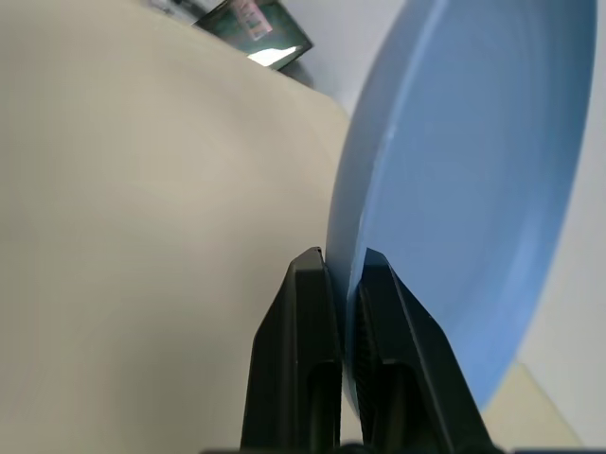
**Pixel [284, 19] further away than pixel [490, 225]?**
Yes.

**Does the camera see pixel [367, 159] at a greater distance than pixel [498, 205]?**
No.

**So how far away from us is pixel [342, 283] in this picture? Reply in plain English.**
In this image, the depth of pixel [342, 283] is roughly 7.5 cm.

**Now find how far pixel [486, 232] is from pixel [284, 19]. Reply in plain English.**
The actual distance between pixel [284, 19] and pixel [486, 232] is close to 82.6 cm.

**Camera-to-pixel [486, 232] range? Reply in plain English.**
The camera is separated from pixel [486, 232] by 18.4 cm.

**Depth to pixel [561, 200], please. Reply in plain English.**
Pixel [561, 200] appears at a camera distance of 20.2 cm.

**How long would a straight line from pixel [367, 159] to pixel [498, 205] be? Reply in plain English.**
Between pixel [367, 159] and pixel [498, 205], the distance is 14.4 cm.

